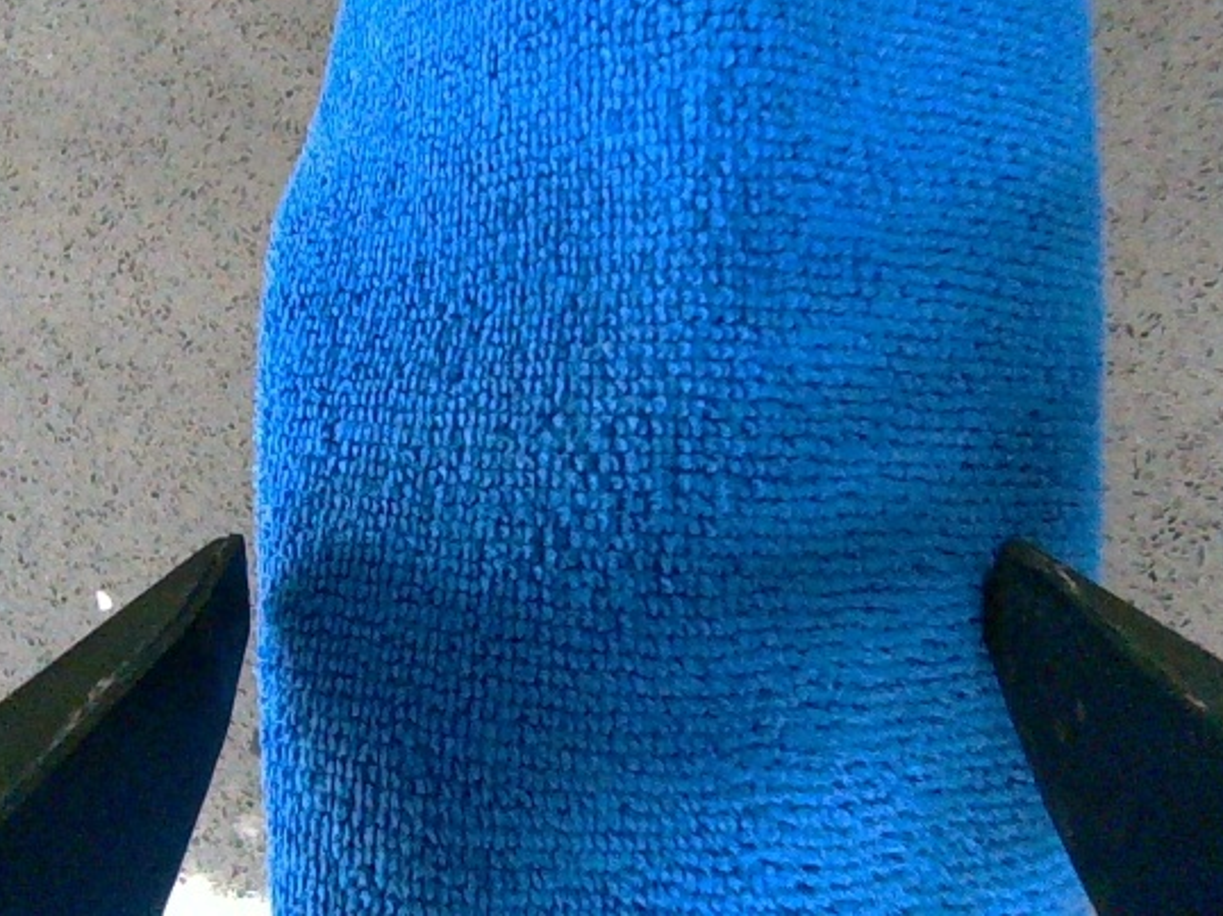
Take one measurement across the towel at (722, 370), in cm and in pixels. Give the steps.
Actual size ≈ 10.1 cm
Opposite edges: (260, 370), (1103, 370)
Apparent size = 1103 − 260 = 843 px
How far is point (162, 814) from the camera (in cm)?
8.1
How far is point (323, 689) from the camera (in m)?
0.096
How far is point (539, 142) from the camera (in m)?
0.099
